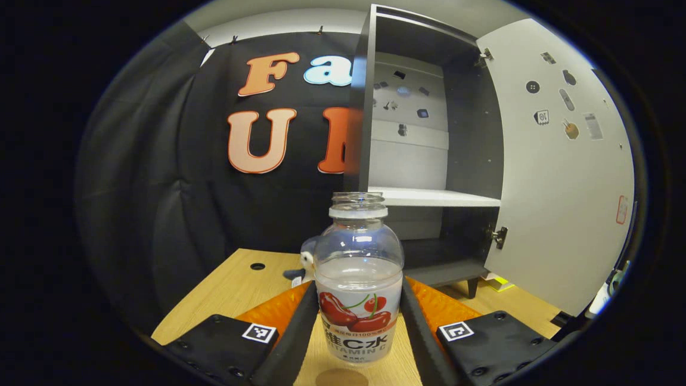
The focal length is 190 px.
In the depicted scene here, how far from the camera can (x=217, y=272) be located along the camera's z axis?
509mm

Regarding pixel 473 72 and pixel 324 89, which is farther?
pixel 324 89

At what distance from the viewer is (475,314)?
0.212 ft

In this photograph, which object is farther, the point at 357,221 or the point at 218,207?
the point at 218,207

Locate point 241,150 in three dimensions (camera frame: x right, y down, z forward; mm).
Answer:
(-435, -206, 720)

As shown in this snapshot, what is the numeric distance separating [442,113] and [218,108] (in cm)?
98.5

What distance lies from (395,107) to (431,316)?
67.7cm

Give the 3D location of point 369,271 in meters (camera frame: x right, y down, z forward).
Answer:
(0.014, 0.052, 0.102)

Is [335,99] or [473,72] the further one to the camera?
[335,99]

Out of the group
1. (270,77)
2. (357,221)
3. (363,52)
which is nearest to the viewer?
(357,221)

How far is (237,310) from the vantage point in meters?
0.346

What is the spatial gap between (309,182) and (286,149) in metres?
0.178

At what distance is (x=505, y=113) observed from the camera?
12.16 inches

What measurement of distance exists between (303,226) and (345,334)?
697mm

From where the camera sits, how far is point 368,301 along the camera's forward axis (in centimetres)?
9.6

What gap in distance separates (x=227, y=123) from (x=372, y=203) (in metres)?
0.883

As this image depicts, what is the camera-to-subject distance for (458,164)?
0.552 meters

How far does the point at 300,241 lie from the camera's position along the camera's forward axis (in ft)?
2.574

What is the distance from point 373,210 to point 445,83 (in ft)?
2.626

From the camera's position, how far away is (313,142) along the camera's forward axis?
0.736 metres

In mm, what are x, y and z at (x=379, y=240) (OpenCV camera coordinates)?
(22, 33, 112)

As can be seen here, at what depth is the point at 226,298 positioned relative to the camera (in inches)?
15.20

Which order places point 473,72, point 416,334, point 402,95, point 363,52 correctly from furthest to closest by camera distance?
1. point 402,95
2. point 473,72
3. point 363,52
4. point 416,334
